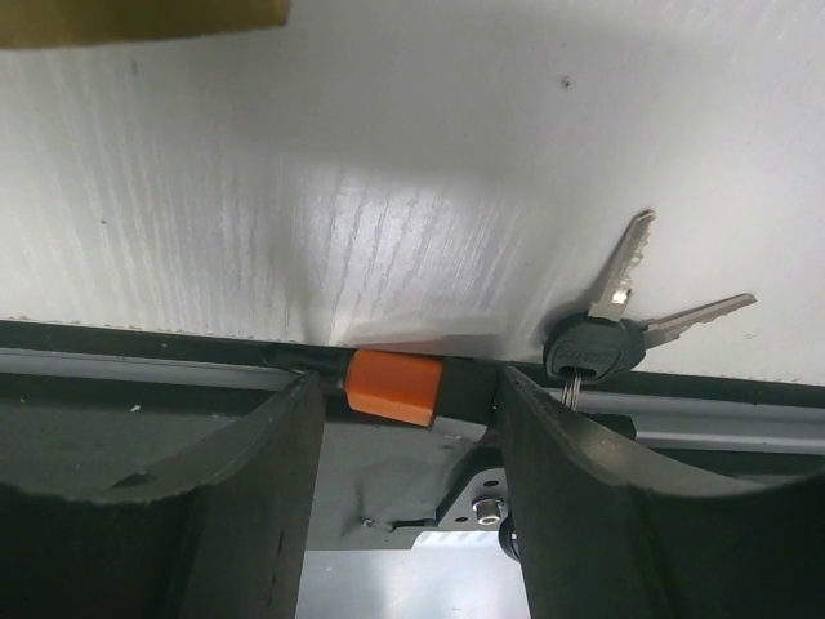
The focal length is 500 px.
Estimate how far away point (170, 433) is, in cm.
16.8
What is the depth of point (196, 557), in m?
0.06
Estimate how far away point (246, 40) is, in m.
0.08
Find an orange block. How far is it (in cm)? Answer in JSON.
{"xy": [393, 386], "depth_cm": 14.1}
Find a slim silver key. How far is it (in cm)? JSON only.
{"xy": [611, 302], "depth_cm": 13.5}
